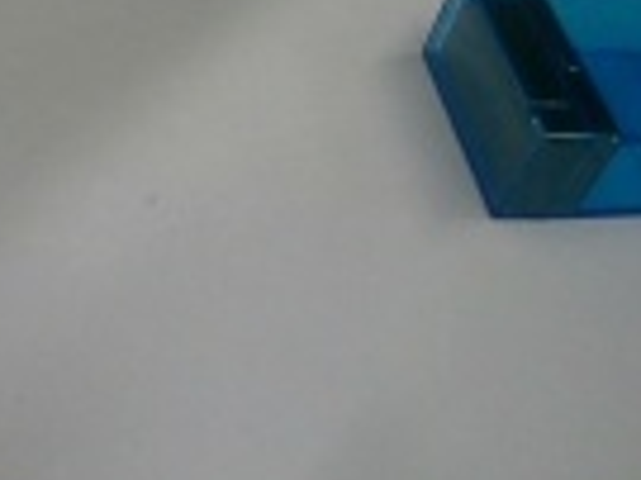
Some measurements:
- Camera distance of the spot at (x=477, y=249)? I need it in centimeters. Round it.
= 21
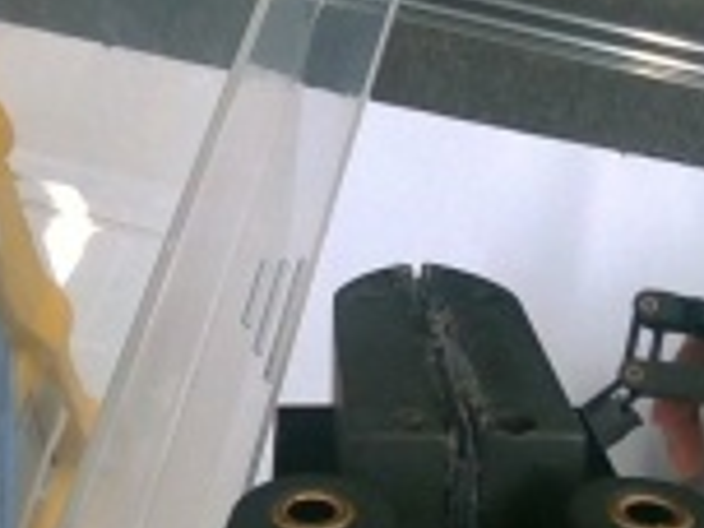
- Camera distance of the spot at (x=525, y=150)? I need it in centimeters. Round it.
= 48
